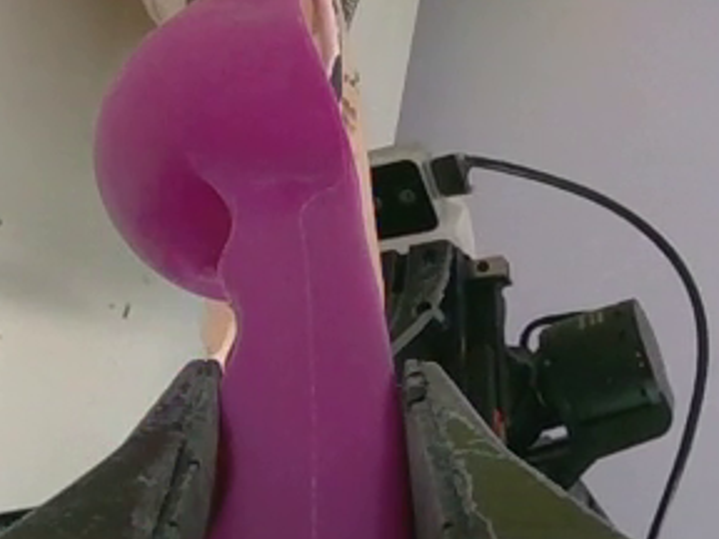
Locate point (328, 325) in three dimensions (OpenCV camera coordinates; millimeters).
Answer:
(-4, 7, 137)

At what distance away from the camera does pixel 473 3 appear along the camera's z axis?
0.967 metres

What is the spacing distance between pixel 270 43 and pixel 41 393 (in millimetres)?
301

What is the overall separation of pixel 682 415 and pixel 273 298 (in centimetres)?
80.6

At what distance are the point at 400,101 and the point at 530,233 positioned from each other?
16.9cm

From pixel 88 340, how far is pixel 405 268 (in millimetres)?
149

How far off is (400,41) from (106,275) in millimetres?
470

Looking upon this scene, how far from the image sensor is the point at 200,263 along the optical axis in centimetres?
17.9

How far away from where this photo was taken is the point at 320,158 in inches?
6.60

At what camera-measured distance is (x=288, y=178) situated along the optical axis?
16.7 centimetres

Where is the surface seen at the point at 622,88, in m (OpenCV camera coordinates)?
(0.226, -0.156, 0.927)

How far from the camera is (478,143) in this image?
0.955m

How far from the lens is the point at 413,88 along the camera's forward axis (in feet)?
3.194

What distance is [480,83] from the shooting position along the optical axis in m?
0.959

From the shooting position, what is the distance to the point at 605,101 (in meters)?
0.931

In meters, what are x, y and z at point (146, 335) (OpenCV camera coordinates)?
(-0.105, 0.032, 0.522)

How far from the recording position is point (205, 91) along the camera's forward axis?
176mm

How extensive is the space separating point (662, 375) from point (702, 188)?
1.305 feet
